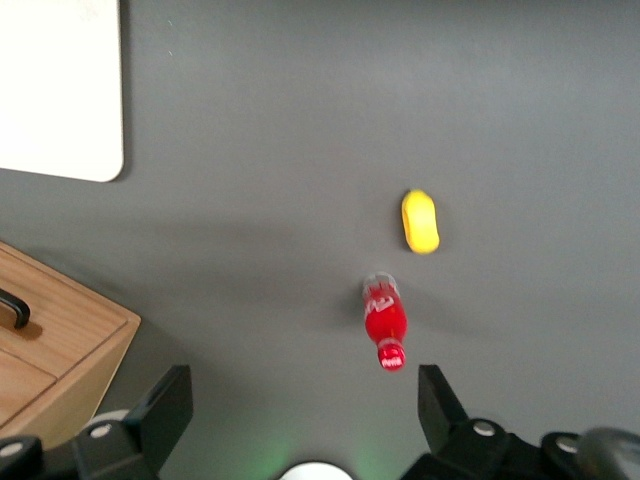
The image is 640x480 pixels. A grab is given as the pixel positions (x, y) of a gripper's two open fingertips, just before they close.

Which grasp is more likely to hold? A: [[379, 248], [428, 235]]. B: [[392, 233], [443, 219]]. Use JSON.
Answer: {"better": "B", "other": "finger_hits_object"}

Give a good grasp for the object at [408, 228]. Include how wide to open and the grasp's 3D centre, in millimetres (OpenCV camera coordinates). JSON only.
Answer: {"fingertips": [[395, 224], [439, 215]], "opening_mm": 60, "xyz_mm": [127, -28, 531]}

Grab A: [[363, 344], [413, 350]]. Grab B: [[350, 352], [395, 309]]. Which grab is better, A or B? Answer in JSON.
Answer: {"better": "A", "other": "slips"}

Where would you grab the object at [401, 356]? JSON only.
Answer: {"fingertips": [[362, 355], [416, 332]]}

